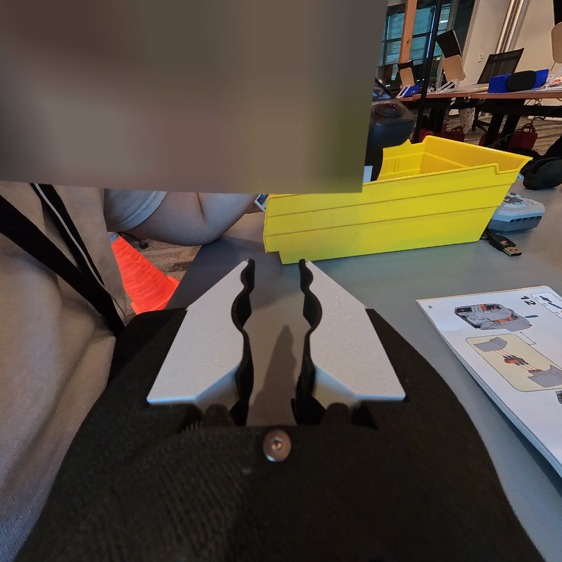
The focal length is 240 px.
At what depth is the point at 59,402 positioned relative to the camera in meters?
0.16

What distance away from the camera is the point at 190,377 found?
6.8cm

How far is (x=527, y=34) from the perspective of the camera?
14.580 ft

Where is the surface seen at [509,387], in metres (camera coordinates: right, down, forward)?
(0.153, 0.072, 0.159)

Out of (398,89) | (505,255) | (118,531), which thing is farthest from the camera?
(398,89)

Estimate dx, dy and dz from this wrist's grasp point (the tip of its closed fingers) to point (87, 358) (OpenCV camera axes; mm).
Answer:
(-159, 78, 43)

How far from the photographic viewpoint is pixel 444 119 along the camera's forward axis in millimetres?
3198

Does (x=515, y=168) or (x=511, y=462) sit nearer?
(x=511, y=462)

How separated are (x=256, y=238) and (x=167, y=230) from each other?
0.469 ft

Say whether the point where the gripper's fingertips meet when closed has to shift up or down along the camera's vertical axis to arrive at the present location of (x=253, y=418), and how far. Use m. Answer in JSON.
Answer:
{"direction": "down", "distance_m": 0.115}

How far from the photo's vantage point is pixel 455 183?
0.26 metres

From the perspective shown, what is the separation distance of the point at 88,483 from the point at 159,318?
0.22 meters

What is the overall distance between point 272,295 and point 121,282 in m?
0.19

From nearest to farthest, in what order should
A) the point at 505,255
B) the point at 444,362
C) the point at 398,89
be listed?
the point at 444,362 < the point at 505,255 < the point at 398,89

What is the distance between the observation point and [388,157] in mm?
424

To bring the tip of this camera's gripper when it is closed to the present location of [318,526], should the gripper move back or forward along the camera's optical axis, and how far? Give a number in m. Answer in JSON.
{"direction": "back", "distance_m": 0.113}

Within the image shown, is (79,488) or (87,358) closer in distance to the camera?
(79,488)

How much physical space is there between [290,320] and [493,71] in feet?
19.13

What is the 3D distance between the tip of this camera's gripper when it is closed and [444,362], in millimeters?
160

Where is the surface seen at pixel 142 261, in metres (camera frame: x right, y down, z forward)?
(-0.736, -0.105, 1.250)

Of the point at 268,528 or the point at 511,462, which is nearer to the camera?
the point at 268,528

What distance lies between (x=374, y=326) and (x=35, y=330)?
0.717 ft

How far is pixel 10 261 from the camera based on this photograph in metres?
0.17

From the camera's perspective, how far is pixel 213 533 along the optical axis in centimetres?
3.9

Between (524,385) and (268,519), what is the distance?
206mm

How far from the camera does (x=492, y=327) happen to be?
0.681ft

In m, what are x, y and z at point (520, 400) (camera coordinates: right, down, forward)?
(0.153, 0.076, 0.150)
